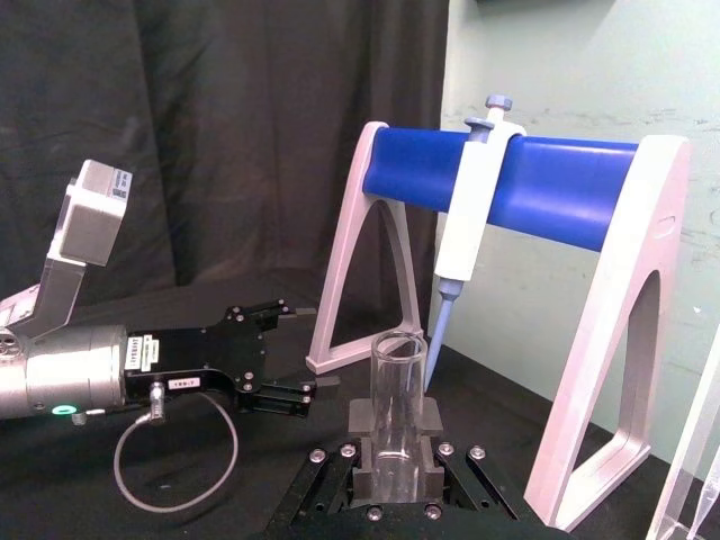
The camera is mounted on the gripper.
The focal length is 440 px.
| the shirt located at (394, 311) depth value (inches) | No shirt in this image. |
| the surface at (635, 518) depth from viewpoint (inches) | 13.4 |
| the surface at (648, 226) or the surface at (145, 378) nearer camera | surface at (648, 226) |
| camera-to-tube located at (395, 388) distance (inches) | 5.4 |
